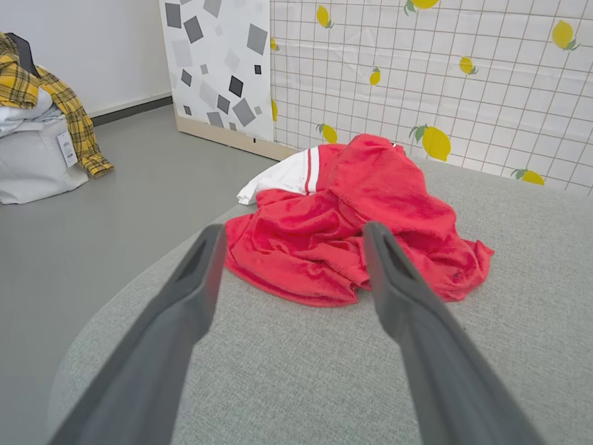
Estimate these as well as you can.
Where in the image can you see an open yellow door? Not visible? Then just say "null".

null

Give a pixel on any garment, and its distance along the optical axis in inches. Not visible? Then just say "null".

(x=353, y=223), 11.8 inches

